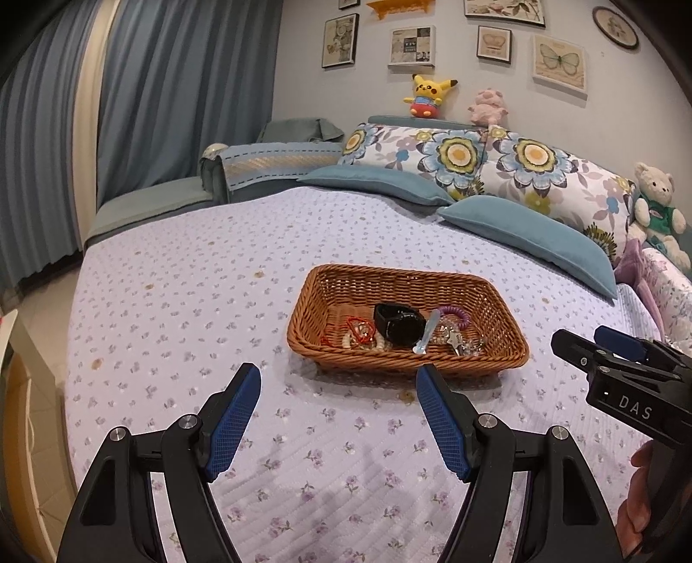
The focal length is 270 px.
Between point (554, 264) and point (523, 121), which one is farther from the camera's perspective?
point (523, 121)

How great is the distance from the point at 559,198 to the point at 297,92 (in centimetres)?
200.2

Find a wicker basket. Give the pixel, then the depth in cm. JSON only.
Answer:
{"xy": [303, 303], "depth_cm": 32.6}

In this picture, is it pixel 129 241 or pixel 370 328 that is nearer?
pixel 370 328

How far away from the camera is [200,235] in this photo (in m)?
0.657

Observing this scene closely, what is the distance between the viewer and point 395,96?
120.5 centimetres

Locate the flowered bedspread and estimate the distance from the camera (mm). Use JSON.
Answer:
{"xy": [195, 269], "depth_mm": 493}

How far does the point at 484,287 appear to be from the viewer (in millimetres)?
381

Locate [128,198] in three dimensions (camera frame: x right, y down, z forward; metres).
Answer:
(-1.338, -0.616, 1.201)

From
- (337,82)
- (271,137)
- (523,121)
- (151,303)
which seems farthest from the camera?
(271,137)

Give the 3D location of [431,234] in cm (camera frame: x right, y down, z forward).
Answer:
(26.2, -18.1, 72.8)

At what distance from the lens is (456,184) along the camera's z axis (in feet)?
2.968

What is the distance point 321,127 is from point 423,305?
168.0 cm

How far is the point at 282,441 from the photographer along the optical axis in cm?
22.2

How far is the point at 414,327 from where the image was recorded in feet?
1.041

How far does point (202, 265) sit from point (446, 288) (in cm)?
47.4

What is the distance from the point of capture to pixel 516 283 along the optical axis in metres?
0.530

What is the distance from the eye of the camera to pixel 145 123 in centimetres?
128.2

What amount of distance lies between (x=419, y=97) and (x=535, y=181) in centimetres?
76.7
